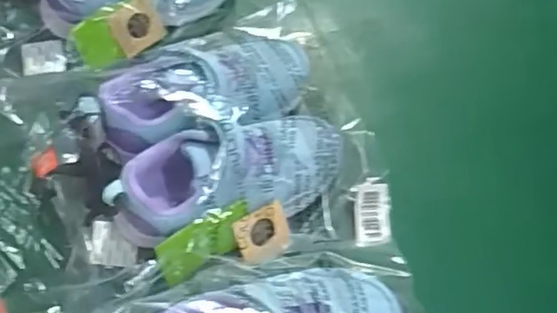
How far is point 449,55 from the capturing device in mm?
603

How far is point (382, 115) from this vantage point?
57.1cm

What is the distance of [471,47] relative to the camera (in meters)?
0.607

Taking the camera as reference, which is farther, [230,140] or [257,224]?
[257,224]

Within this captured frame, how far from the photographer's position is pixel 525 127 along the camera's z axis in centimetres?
57.8

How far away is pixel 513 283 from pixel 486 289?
2.3 cm

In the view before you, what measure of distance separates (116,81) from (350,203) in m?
0.212

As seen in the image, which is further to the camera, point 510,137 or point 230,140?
point 510,137

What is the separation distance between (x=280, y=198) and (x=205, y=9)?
7.98 inches

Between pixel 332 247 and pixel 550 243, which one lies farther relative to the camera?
pixel 550 243

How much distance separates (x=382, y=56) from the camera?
0.595 meters

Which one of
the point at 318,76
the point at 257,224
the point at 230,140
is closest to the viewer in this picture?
the point at 230,140

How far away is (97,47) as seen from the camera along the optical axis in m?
0.518

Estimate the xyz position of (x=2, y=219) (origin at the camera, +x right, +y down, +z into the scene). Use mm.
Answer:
(-193, 44, 401)

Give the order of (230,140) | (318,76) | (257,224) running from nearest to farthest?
(230,140)
(257,224)
(318,76)

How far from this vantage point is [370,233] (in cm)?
51.1

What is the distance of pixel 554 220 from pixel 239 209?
0.297m

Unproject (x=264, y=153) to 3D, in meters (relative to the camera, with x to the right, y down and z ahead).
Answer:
(-0.012, -0.002, 0.459)

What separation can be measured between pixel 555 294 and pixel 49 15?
0.515 metres

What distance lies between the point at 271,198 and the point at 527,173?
0.801 ft

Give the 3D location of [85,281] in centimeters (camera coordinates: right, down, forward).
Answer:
(-13.5, 8.8, 40.9)

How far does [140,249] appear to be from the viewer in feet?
1.555

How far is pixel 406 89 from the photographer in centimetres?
58.3
